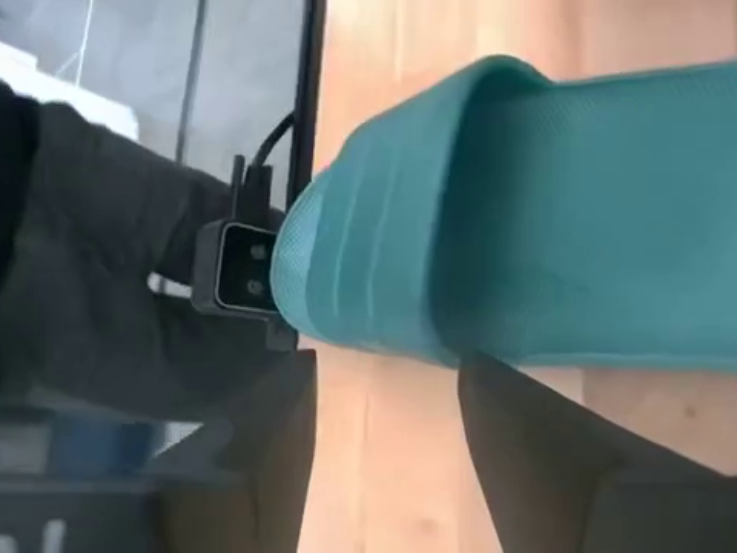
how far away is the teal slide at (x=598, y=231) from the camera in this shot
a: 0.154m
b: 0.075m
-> a
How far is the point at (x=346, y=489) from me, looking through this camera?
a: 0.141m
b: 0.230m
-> b
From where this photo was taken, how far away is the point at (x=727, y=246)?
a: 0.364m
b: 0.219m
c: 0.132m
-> c
